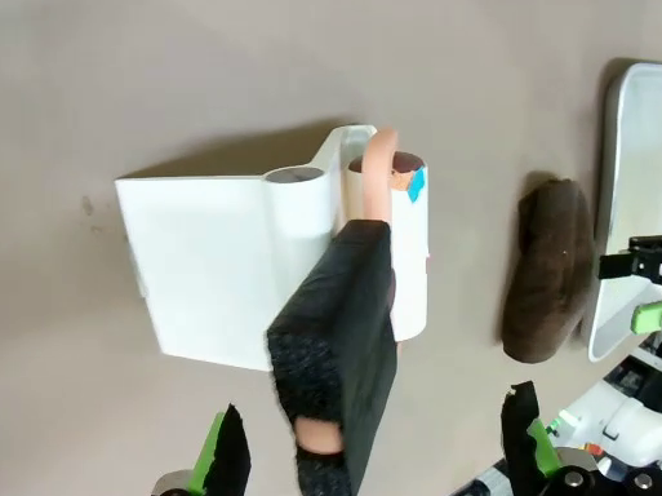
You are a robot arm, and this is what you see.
How far does the camera sit from pixel 39,354? Tell me briefly.
=> Maybe 21.6 cm.
How far does the camera sit from pixel 582,336? Tell me briefly.
=> Maybe 50.5 cm.
How far does the camera sit from pixel 329,189? Tell me briefly.
=> Maybe 17.2 cm.
How far does the camera sit from pixel 519,342? Tell me briefly.
=> Maybe 39.7 cm.
How far does the camera sit from pixel 518,333? Tell me briefly.
=> Maybe 39.7 cm.
How far does the camera sit from pixel 13,159? Tell me briefly.
=> Maybe 18.2 cm.
